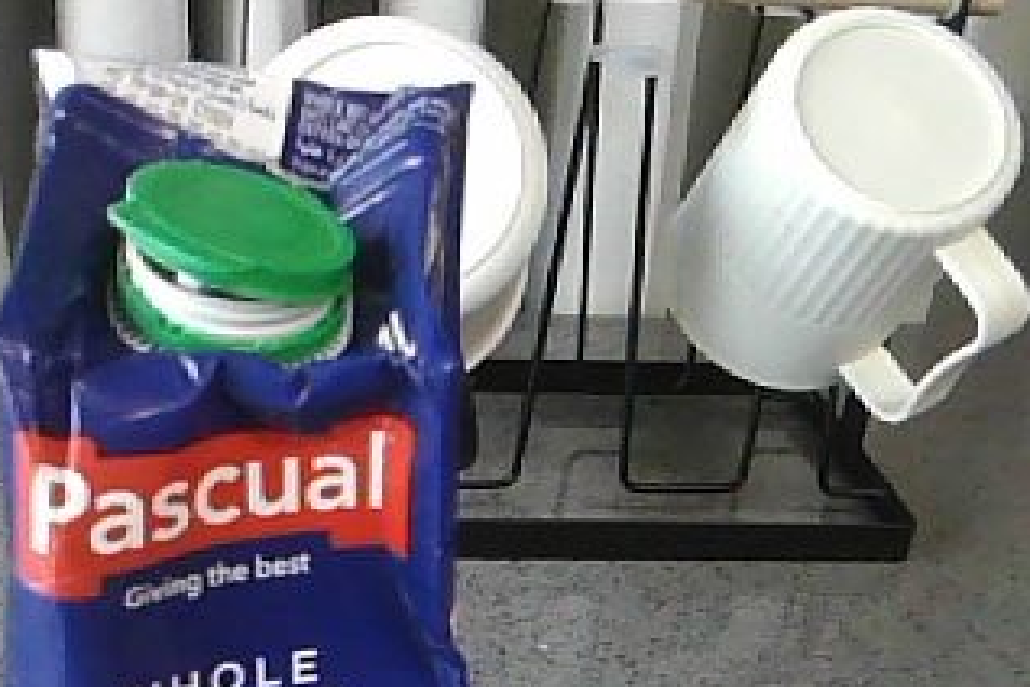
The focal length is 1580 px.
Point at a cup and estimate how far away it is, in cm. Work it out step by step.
Position in the image: (869, 153)
Opposite edges: (775, 387), (981, 57)
Span in pixels = sqrt((981 - 775)^2 + (387 - 57)^2) = 389 px
Physical span: about 11.4 cm
Distance = focal length * physical span / span in pixels = 1580 * 11.4 / 389 = 46.3 cm
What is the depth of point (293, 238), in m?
0.201
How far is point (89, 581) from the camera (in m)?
0.194
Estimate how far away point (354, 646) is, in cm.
21.3
